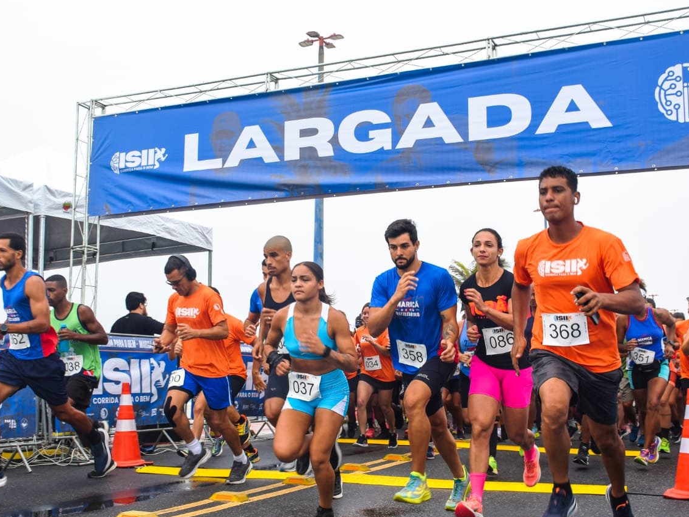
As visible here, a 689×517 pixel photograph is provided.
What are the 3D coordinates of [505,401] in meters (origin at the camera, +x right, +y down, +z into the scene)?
(1.27, 1.13, 6.62)

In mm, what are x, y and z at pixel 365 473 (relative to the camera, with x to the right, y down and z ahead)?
(215, 2175, 8487)

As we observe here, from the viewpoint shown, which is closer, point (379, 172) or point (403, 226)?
point (403, 226)

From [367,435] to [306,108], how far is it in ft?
18.2

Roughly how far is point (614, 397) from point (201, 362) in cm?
436

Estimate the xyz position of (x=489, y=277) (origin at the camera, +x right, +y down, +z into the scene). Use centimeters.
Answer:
(124, 16, 720)

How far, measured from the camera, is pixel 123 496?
23.2 feet

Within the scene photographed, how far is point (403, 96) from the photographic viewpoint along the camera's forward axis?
12.0 metres

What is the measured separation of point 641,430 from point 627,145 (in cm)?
409

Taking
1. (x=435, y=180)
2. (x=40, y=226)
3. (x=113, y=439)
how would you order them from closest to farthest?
(x=113, y=439), (x=435, y=180), (x=40, y=226)

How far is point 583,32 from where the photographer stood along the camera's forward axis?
11.2 m

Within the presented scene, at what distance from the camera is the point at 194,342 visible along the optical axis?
26.9 feet

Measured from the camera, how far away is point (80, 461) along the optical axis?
32.5 feet

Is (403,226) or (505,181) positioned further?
(505,181)

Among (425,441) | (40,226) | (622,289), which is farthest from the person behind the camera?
(40,226)

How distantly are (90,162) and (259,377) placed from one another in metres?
5.63

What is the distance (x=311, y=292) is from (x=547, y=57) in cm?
692

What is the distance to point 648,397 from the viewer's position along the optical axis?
960cm

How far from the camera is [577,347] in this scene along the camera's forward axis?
4909 mm

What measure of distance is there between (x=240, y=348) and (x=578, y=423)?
252 inches

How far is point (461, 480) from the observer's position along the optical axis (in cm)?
601

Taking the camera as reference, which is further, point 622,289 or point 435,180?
point 435,180

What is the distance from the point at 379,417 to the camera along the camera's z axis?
1438 centimetres
